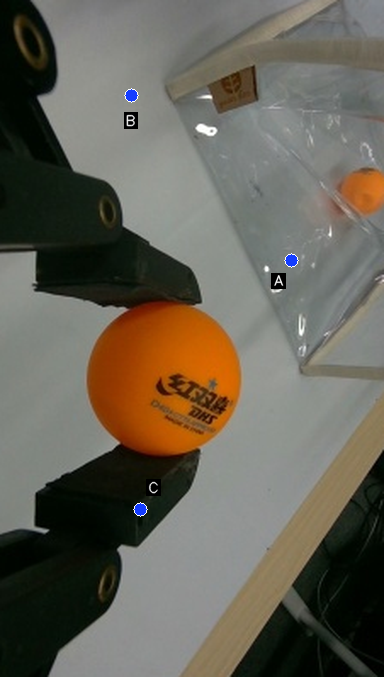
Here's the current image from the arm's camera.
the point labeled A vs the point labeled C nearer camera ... the point labeled C
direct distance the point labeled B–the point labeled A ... 0.17 m
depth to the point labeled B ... 0.23 m
